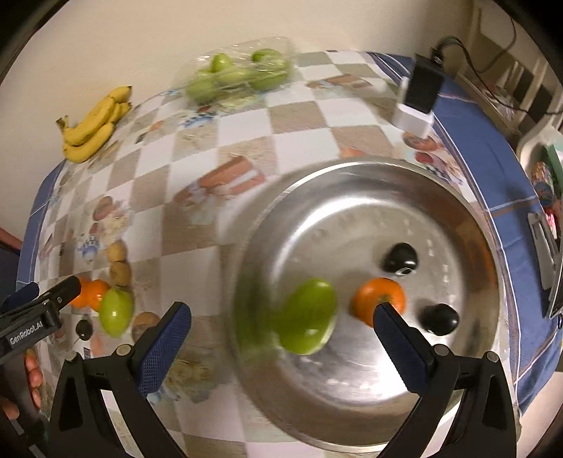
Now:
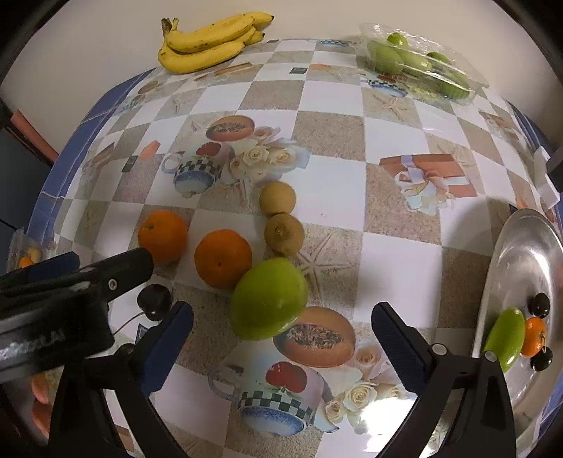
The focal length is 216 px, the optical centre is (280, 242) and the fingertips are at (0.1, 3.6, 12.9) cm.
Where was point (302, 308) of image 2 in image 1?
[130, 316]
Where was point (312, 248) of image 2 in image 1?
[138, 276]
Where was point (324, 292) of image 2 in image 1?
[146, 302]
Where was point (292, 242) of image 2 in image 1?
[118, 278]
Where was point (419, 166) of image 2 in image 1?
[203, 185]
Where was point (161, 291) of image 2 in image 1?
[84, 322]
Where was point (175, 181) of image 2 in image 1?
[83, 255]
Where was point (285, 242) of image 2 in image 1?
[115, 279]
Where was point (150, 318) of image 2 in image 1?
[82, 339]
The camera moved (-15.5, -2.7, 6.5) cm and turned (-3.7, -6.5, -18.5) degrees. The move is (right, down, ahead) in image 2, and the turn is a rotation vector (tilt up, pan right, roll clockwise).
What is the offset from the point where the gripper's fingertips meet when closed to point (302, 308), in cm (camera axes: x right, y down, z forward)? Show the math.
In image 1: (130, 316)
Lens distortion: too large to triangulate
Estimated depth ≈ 11.4 cm
Right of the camera = (x - centre x) * depth / focal length = (302 - 280) * 11.4 / 216 = 1.2 cm
Down from the camera = (y - centre y) * depth / focal length = (308 - 242) * 11.4 / 216 = 3.5 cm
Offset = (right, down, depth) - fingertips = (1.2, 3.5, 11.4) - (0.1, 3.6, 12.9) = (1.1, -0.1, -1.5) cm
Would the fingertips close on that exact spot? yes
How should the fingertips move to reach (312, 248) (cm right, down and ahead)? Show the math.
In image 1: (138, 276)
Lens distortion: too large to triangulate
Estimated depth ≈ 14.7 cm
Right of the camera = (x - centre x) * depth / focal length = (312 - 280) * 14.7 / 216 = 2.2 cm
Down from the camera = (y - centre y) * depth / focal length = (248 - 242) * 14.7 / 216 = 0.4 cm
Offset = (right, down, depth) - fingertips = (2.2, 0.4, 14.7) - (0.1, 3.6, 12.9) = (2.1, -3.2, 1.8) cm
Would the fingertips close on that exact spot? no
